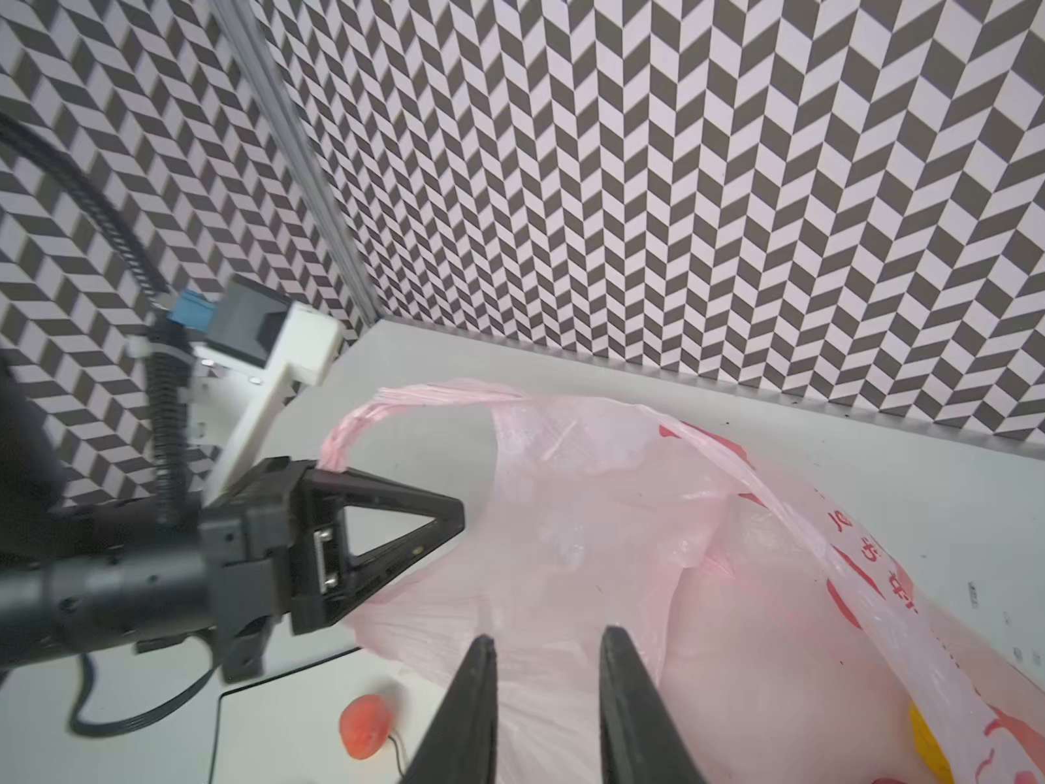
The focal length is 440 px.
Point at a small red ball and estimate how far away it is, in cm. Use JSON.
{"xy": [366, 722], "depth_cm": 32.1}
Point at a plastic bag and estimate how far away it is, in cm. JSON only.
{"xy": [792, 700], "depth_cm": 31.3}
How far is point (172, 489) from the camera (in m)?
0.17
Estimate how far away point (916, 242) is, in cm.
35.7
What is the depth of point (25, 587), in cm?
15.3
